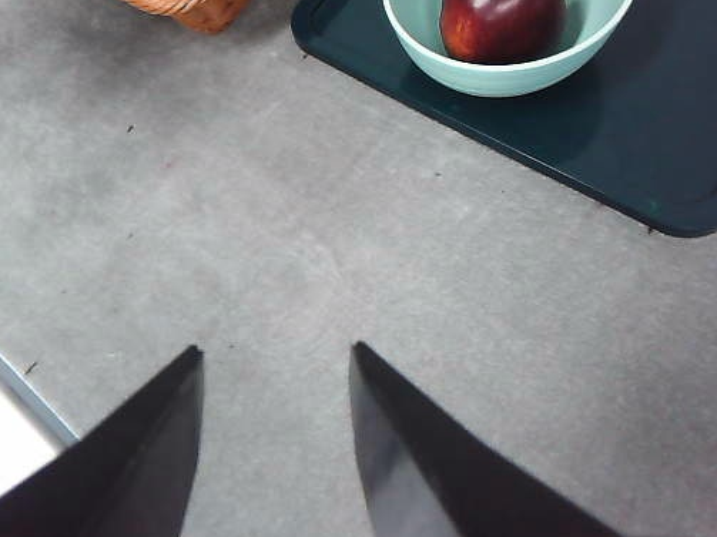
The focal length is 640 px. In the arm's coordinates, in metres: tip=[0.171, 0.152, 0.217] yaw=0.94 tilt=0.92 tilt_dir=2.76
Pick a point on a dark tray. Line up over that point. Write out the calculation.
Dark tray: pixel (647, 164)
Going straight down, the gripper lands at: (404, 485)
Offset right in the picture ≈ 0.132 m
Offset up in the picture ≈ 0.141 m
Picture right, in the arm's axes = (cos(yaw), sin(yaw)) = (cos(0.94), sin(0.94)) = (0.590, 0.808)
Picture up, in the arm's axes = (-sin(yaw), cos(yaw)) = (-0.808, 0.590)
Move = offset right * picture right + offset up * picture up = 0.132 * (0.590, 0.808) + 0.141 * (-0.808, 0.590) = (-0.036, 0.190) m
New position = tip + move = (0.171, 0.152) + (-0.036, 0.190) = (0.135, 0.342) m
Distance to move = sqrt((-0.036)^2 + 0.190^2) = 0.193 m
Lined up to begin with (within 0.02 m)? 0.193 >= 0.02, so no
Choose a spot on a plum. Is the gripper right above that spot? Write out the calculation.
Plum: pixel (503, 3)
Going straight down, the gripper lands at: (404, 485)
Offset right in the picture ≈ 0.075 m
Offset up in the picture ≈ 0.206 m
Picture right, in the arm's axes = (cos(yaw), sin(yaw)) = (cos(0.94), sin(0.94)) = (0.590, 0.808)
Picture up, in the arm's axes = (-sin(yaw), cos(yaw)) = (-0.808, 0.590)
Move = offset right * picture right + offset up * picture up = 0.075 * (0.590, 0.808) + 0.206 * (-0.808, 0.590) = (-0.122, 0.182) m
New position = tip + move = (0.171, 0.152) + (-0.122, 0.182) = (0.049, 0.334) m
Distance to move = sqrt((-0.122)^2 + 0.182^2) = 0.219 m
Lined up (within 0.02 m)? 0.219 >= 0.02, so no
